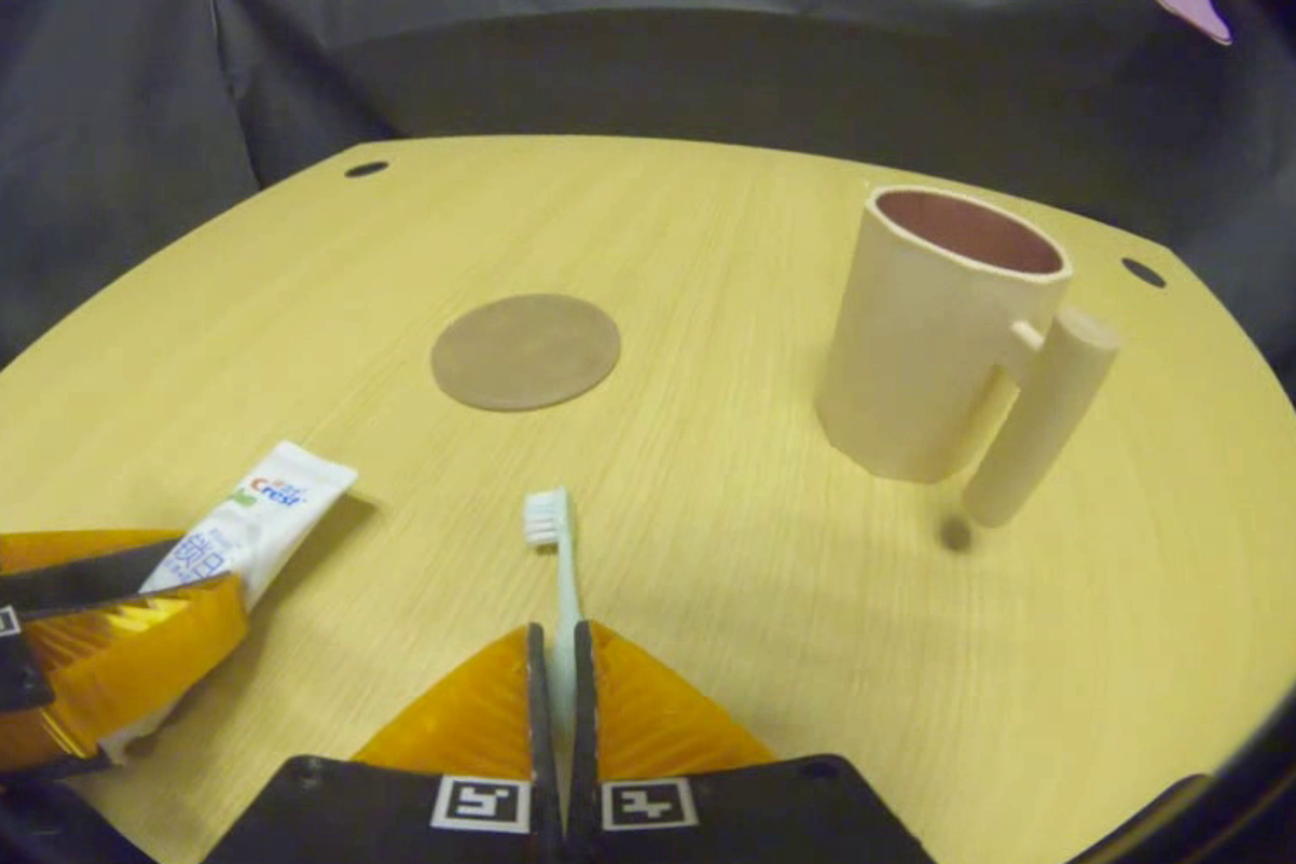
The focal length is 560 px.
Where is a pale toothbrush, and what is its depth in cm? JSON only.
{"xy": [564, 562], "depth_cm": 16.4}
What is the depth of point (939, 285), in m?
0.129
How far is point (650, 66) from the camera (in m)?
0.502
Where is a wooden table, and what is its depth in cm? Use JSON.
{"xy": [704, 569], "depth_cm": 16.3}
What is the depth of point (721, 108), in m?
0.510
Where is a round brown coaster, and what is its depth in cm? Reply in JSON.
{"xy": [526, 351], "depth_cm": 26.2}
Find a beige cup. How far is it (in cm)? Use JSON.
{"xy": [937, 336], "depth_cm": 13.8}
